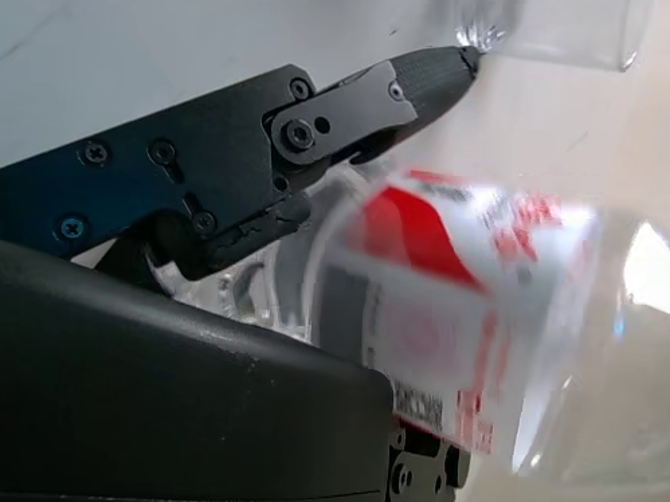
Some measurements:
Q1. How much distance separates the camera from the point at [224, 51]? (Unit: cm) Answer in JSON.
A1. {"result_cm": 15.2}

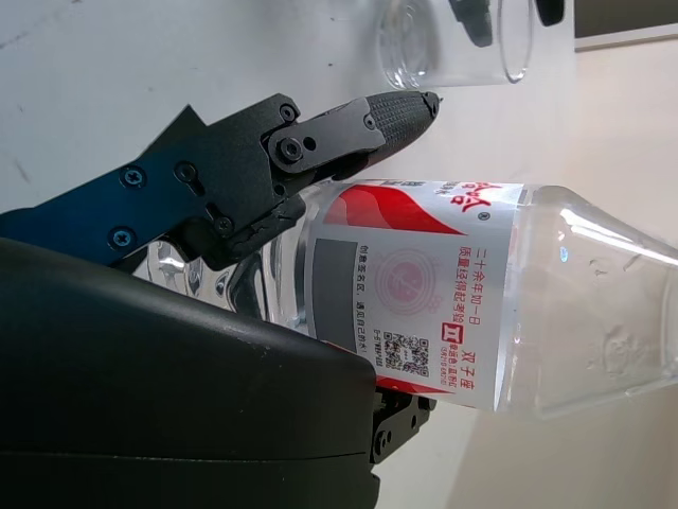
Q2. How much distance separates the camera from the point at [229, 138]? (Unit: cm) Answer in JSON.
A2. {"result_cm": 8.1}

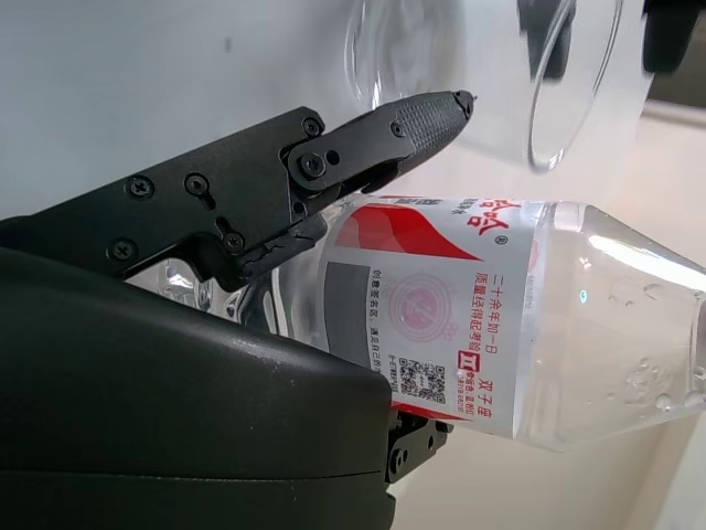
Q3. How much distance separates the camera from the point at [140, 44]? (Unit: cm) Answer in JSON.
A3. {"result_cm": 11.7}

